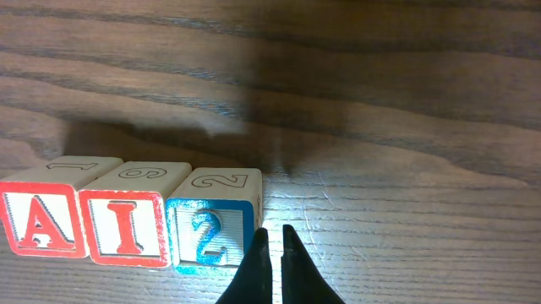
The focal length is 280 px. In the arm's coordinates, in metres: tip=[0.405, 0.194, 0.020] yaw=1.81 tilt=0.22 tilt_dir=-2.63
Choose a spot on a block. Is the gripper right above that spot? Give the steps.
Block: pixel (40, 214)
Going straight down, the gripper lands at: (271, 215)
Error right in the image ≈ -0.078 m
Error up in the image ≈ 0.013 m
Image right, in the arm's axes = (cos(yaw), sin(yaw)) = (cos(1.81), sin(1.81)) = (-0.237, 0.972)
Image up, in the arm's axes = (-sin(yaw), cos(yaw)) = (-0.972, -0.237)
Move = error right × image right + error up × image up = -0.078 × (-0.237, 0.972) + 0.013 × (-0.972, -0.237) = (0.006, -0.079) m
New position = tip + move = (0.405, 0.194) + (0.006, -0.079) = (0.411, 0.115) m
Length of the move = √(0.006² + (-0.079)²) = 0.079 m
Lined up (within 0.02 m)? 0.079 ≥ 0.02, so no
